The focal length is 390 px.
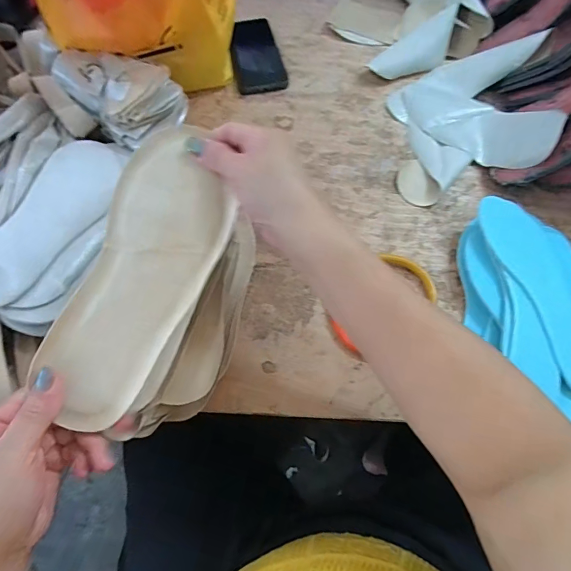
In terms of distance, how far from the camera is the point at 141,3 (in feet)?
1.268

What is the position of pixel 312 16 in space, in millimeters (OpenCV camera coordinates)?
(47, -460, 661)

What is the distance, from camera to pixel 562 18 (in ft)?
1.745

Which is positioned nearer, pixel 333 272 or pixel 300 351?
pixel 333 272

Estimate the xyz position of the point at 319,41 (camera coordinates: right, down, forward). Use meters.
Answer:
(0.056, -0.401, 0.633)

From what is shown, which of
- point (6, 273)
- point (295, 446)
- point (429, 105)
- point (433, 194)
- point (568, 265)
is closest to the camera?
point (6, 273)

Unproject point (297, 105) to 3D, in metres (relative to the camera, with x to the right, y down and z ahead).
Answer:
(0.018, -0.266, 0.568)

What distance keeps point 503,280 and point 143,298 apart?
0.351 metres

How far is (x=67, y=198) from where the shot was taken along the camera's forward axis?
437 millimetres

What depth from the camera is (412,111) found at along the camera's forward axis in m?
0.556

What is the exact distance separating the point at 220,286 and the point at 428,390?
197mm

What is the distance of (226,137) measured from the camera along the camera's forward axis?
12.41 inches

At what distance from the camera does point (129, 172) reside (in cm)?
30.9

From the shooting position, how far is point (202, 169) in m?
0.313

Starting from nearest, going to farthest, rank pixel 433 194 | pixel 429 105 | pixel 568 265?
pixel 568 265, pixel 433 194, pixel 429 105

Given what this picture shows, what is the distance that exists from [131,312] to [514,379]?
273 millimetres

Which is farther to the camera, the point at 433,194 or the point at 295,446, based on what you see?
the point at 295,446

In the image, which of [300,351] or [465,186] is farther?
[465,186]

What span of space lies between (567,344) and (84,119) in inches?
23.42

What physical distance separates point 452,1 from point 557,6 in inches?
5.72

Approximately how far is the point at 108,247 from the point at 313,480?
86.0cm

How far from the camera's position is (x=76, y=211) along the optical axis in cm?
43.0

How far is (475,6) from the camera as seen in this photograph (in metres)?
0.590
